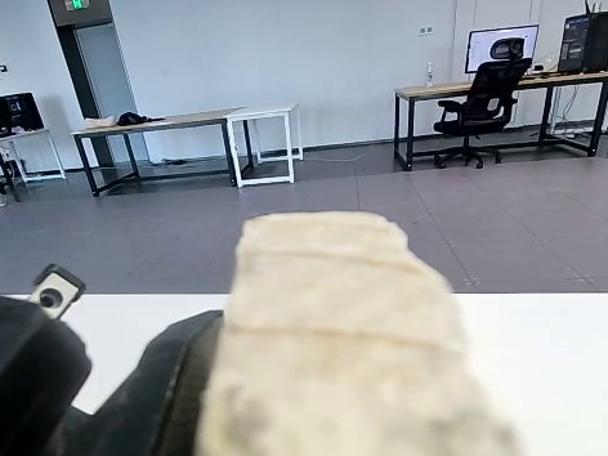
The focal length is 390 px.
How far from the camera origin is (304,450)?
0.164 feet

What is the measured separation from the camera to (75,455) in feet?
0.171

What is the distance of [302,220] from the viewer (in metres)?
0.096

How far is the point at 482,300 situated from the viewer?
0.398 m

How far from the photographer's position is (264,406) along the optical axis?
5.6 centimetres

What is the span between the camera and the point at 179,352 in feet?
0.213
